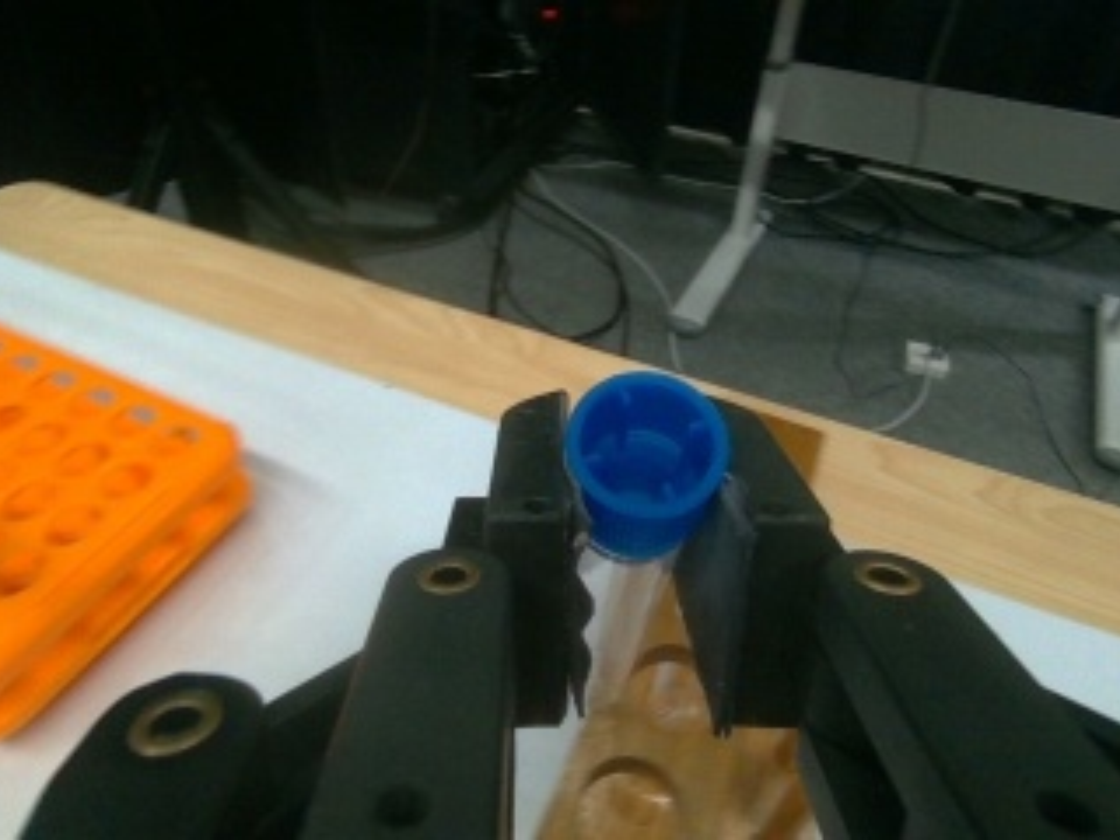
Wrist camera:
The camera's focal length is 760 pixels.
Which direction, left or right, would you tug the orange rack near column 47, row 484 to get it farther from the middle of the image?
left
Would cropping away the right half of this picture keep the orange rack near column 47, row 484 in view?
yes
